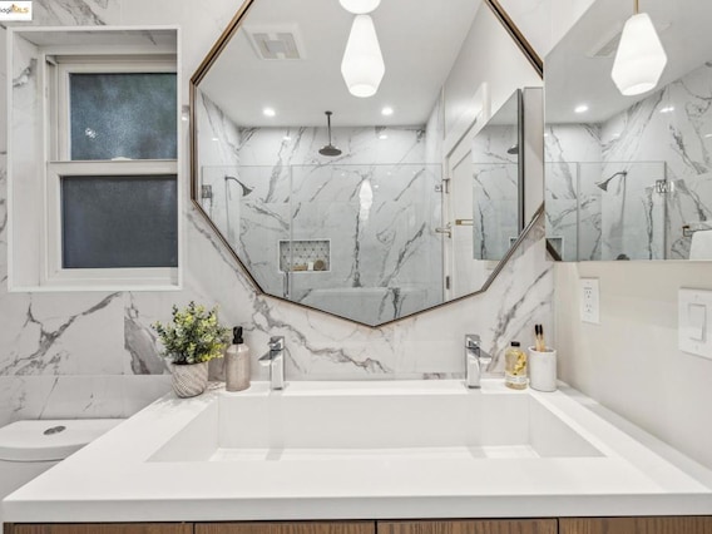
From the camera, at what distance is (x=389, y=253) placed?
1136 mm

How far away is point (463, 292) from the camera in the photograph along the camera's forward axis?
1.15 meters

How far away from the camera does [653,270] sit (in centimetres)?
77

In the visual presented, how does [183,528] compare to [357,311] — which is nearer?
[183,528]

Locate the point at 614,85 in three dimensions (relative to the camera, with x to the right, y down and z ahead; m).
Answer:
(0.51, -0.36, 0.79)

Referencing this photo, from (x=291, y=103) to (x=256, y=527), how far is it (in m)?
0.99

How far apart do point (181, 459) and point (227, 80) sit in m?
0.97

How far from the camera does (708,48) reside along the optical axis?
1.93ft

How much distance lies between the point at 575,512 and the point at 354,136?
0.96 meters

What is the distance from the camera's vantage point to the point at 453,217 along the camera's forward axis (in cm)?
112

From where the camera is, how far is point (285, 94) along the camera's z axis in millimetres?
1137

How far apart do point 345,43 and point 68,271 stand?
1082 millimetres

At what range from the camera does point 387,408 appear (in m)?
1.06

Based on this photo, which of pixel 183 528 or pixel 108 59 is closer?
pixel 183 528

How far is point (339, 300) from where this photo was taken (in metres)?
1.16

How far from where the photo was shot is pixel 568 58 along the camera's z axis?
0.96 meters

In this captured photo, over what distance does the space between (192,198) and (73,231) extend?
451 mm

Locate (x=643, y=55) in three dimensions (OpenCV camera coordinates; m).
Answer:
(0.51, -0.37, 0.71)

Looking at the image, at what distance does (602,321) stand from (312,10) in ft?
3.61

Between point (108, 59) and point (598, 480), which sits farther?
point (108, 59)

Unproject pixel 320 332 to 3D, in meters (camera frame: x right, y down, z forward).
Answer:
(-0.10, 0.19, 1.18)

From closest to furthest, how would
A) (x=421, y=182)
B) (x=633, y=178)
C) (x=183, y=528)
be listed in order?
1. (x=183, y=528)
2. (x=633, y=178)
3. (x=421, y=182)

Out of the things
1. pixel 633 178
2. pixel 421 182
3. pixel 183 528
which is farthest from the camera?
pixel 421 182
